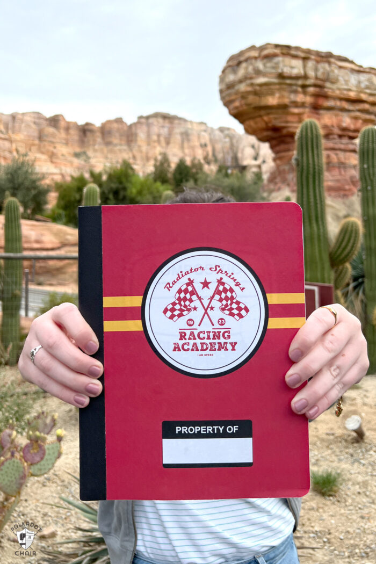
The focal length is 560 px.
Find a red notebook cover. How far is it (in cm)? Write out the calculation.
Location: (194, 351)
Opposite edges: (192, 498), (194, 204)
Apparent size = √((194 - 192)² + (498 - 204)²) = 294 px
Real size ≈ 24.6 cm
Depth = focal length · real size / apparent size = 560 · 24.6 / 294 = 46.9 cm
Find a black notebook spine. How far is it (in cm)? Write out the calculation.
Location: (96, 323)
Opposite edges: (89, 205), (94, 499)
Apparent size = √((94 - 89)² + (499 - 205)²) = 294 px
Real size ≈ 24.7 cm
Depth = focal length · real size / apparent size = 560 · 24.7 / 294 = 47.0 cm
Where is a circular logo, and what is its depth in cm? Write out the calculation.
Location: (204, 312)
Opposite edges: (199, 248), (210, 377)
Apparent size = √((210 - 199)² + (377 - 248)²) = 129 px
Real size ≈ 10.9 cm
Depth = focal length · real size / apparent size = 560 · 10.9 / 129 = 47.3 cm
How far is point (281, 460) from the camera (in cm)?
47.0
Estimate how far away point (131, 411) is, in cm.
47.1
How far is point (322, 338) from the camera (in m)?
0.47
